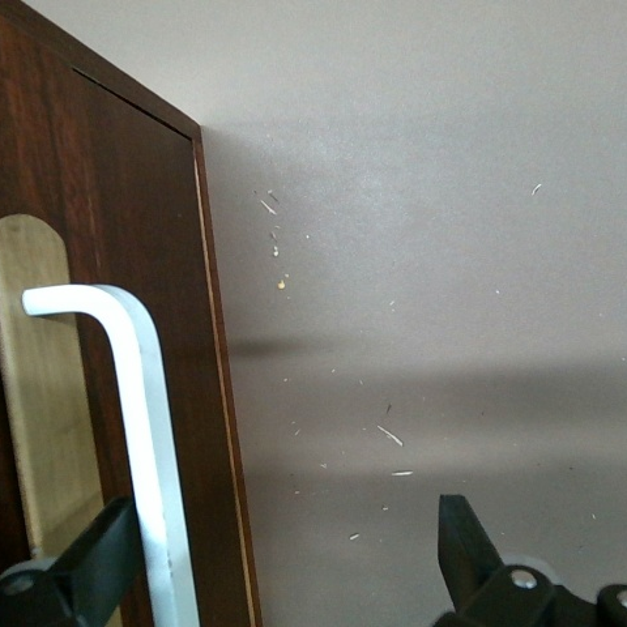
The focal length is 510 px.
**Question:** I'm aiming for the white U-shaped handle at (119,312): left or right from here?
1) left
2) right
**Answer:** 1) left

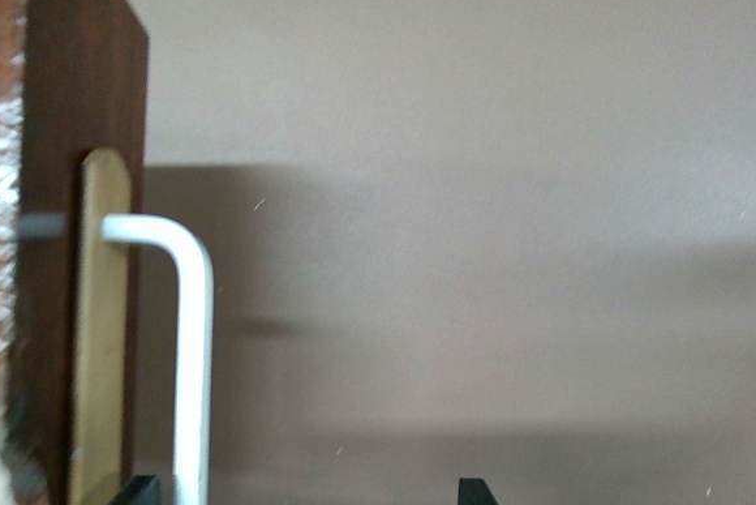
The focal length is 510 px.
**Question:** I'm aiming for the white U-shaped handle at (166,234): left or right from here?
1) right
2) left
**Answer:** 2) left

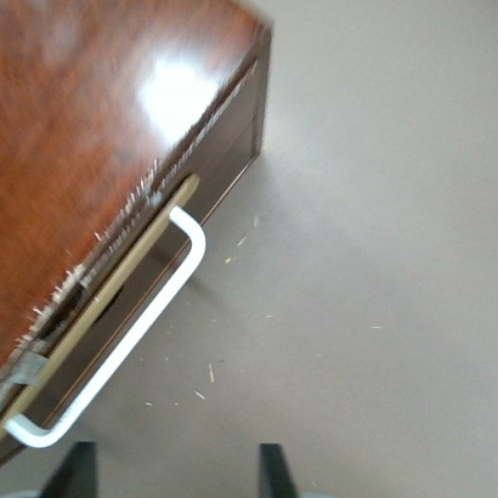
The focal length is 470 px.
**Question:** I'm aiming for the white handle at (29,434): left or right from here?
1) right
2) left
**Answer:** 2) left

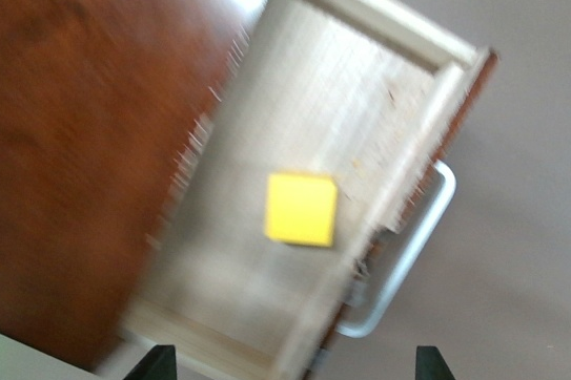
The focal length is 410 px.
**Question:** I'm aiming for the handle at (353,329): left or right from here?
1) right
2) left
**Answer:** 1) right

